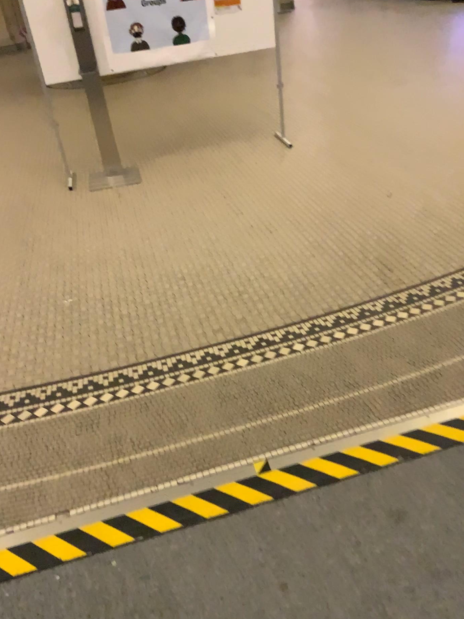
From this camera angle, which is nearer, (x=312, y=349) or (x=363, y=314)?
(x=312, y=349)

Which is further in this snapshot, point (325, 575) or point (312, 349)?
point (312, 349)

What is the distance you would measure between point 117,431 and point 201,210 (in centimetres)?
202

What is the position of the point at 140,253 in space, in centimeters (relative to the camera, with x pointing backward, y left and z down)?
(-318, 54, -33)

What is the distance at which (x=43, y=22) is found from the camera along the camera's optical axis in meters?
3.71

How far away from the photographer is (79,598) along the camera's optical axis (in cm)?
145

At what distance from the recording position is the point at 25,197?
4256mm

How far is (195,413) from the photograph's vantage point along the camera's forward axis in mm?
2007

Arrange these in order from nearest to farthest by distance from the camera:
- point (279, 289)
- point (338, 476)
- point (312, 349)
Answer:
point (338, 476), point (312, 349), point (279, 289)

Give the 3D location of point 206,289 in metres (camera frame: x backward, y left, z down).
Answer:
(-2.75, 0.13, -0.10)

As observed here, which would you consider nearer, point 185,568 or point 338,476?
point 185,568

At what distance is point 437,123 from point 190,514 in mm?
4223

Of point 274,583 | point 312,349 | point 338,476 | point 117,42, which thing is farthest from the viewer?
point 117,42

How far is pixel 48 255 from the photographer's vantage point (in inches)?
130

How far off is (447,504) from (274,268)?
155 centimetres

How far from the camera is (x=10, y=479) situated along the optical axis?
184 cm

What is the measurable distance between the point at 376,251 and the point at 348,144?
190 centimetres

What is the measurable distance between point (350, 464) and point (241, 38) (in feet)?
11.6

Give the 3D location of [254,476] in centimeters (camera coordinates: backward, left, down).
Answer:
(-173, -7, 54)

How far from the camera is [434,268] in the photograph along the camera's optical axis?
2.66 m

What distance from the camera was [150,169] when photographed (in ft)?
14.9

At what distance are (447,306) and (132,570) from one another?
170 centimetres

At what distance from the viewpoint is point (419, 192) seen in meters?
3.47
